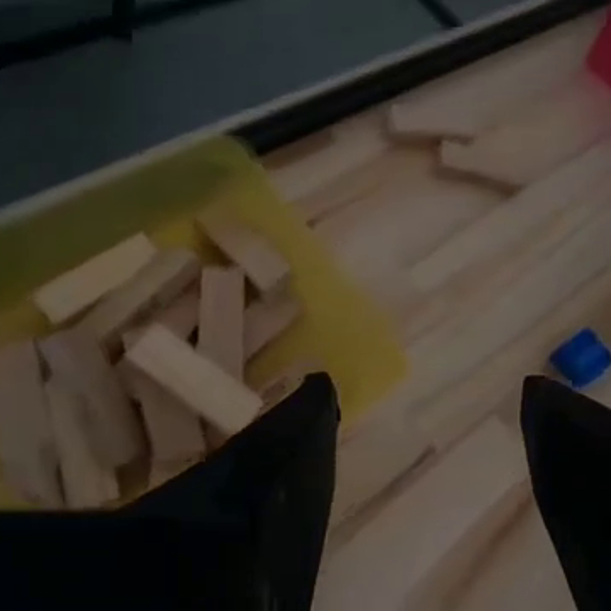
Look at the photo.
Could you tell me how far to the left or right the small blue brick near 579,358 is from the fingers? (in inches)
5.0 in right, more or less.
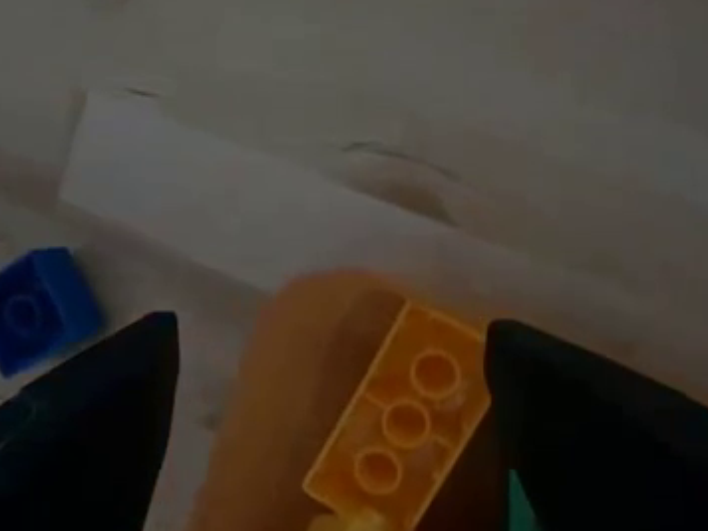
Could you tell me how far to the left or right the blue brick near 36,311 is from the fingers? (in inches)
3.6 in left, more or less.
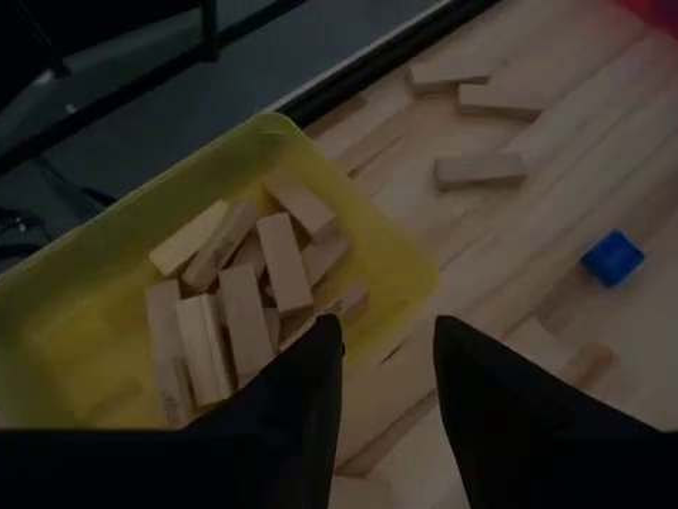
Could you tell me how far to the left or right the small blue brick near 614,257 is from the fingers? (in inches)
7.6 in right, more or less.
